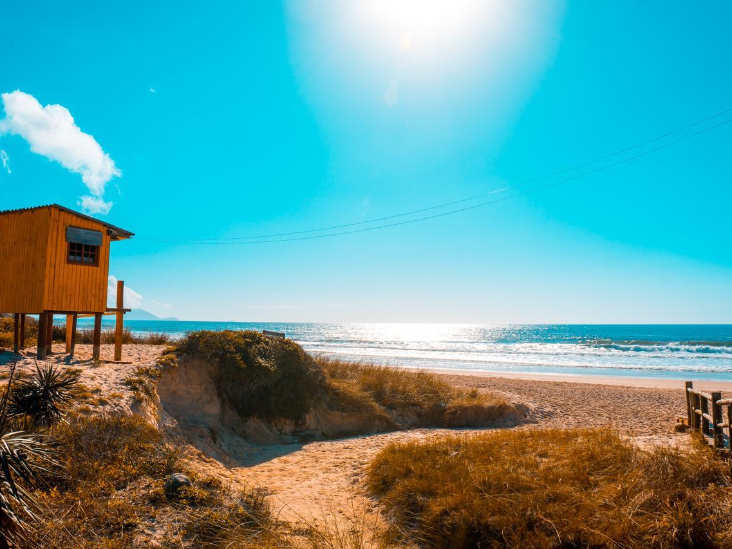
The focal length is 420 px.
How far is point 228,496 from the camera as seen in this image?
6276mm

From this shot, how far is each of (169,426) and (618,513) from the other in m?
8.82

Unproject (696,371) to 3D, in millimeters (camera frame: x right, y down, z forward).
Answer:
(25074, 7373, 33048)

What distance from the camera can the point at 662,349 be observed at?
49368mm

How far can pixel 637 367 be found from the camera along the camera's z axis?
116 ft

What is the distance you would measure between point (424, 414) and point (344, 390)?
110 inches

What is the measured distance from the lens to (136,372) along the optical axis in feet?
35.1

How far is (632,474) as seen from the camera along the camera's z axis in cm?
685

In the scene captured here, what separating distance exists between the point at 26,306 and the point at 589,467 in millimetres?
13754

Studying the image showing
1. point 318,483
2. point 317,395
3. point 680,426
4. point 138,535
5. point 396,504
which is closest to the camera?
point 138,535

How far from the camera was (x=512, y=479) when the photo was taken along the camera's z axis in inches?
273

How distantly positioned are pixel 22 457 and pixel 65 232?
925 centimetres

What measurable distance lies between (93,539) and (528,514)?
546 cm

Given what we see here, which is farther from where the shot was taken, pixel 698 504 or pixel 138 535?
pixel 698 504

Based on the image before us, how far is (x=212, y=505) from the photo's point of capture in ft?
19.3

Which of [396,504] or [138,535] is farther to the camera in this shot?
[396,504]

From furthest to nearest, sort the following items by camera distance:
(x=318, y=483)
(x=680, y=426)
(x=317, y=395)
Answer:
(x=317, y=395), (x=680, y=426), (x=318, y=483)

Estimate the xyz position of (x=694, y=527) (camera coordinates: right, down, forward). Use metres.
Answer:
(4.25, 3.28, 5.63)

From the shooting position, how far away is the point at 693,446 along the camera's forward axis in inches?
312

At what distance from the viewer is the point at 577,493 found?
6364 mm

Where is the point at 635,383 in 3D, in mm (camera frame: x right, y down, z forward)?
(16276, 6640, 26165)

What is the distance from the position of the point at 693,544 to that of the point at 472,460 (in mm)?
3370

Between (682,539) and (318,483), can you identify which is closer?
(682,539)
